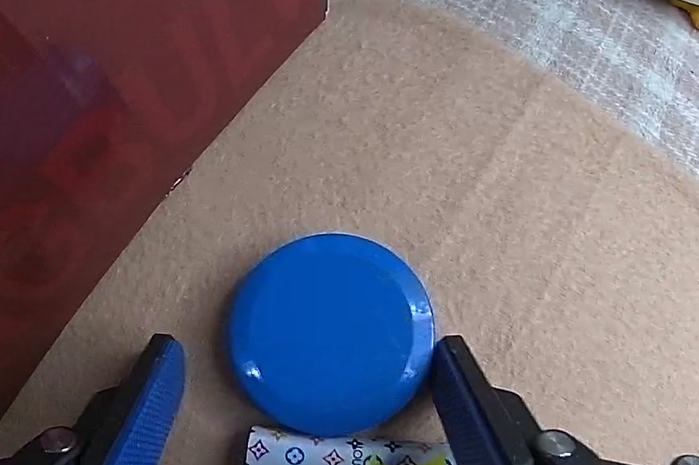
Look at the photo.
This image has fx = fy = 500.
the blue disc near x=332, y=323 width (real):
5 cm
distance camera to the blue disc near x=332, y=323:
11 cm
